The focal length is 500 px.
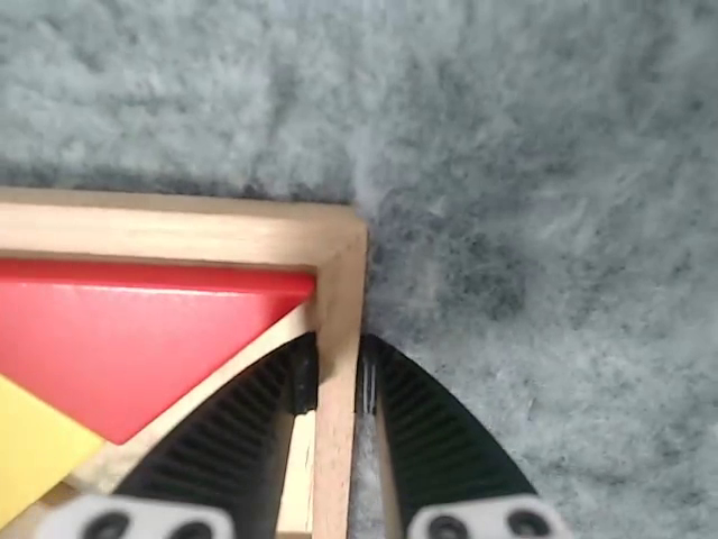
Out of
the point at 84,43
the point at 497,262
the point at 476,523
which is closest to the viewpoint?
the point at 476,523

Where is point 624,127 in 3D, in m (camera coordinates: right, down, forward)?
(0.050, -0.028, 0.099)

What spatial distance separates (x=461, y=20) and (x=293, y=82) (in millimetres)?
33

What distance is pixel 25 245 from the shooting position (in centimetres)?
9.9

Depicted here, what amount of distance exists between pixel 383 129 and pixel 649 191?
57mm

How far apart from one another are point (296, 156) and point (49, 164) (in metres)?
0.050

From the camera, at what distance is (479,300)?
11.9 cm

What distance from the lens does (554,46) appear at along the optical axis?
92 millimetres

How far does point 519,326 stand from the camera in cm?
12.2

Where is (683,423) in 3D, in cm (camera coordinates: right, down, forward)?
(8.5, 4.2, 13.8)

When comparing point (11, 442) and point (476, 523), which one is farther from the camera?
point (11, 442)

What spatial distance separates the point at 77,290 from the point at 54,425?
0.136ft

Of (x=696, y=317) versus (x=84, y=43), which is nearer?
(x=84, y=43)

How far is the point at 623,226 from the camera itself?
0.109 m

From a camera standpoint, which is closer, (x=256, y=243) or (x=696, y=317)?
(x=256, y=243)

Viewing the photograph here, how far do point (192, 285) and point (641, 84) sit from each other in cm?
9.4

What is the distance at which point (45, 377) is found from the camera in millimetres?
109

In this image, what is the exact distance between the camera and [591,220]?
0.356 feet

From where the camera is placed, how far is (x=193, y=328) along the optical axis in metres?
0.104

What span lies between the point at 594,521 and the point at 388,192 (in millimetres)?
125

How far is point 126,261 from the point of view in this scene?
102mm

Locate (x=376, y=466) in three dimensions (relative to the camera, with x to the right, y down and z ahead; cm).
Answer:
(0.2, 5.5, 14.1)

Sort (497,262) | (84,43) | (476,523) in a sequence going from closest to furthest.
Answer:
(476,523)
(84,43)
(497,262)
